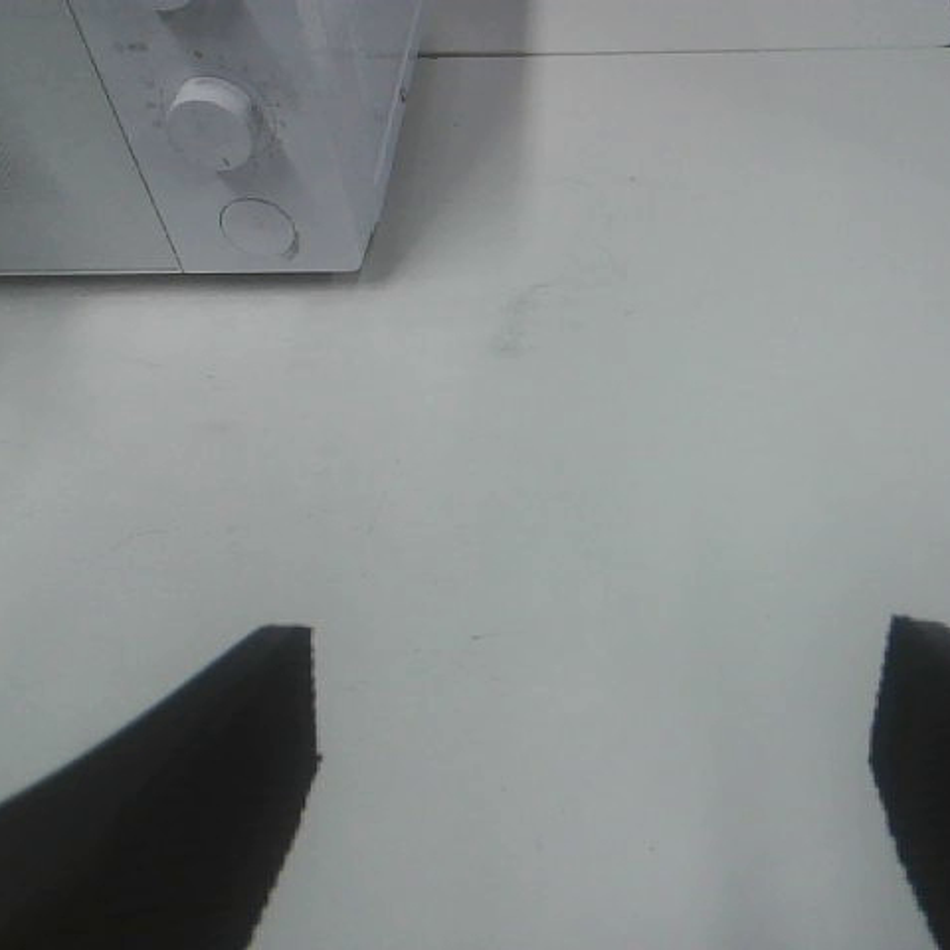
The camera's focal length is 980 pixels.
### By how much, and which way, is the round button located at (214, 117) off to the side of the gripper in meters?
Left 0.160 m.

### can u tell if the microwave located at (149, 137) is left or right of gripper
Left.

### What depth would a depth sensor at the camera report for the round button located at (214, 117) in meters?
0.438 m.

